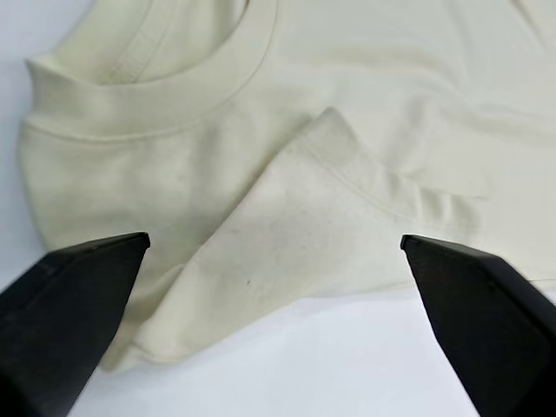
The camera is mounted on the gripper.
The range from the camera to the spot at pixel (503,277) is 5.9 cm.
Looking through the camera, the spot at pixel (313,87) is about 15.2 cm away.
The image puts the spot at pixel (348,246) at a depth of 14.5 cm.
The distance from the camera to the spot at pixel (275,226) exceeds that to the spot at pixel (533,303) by 7.9 cm.
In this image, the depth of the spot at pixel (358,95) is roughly 16.7 cm.
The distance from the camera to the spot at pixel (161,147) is 11.8 cm.
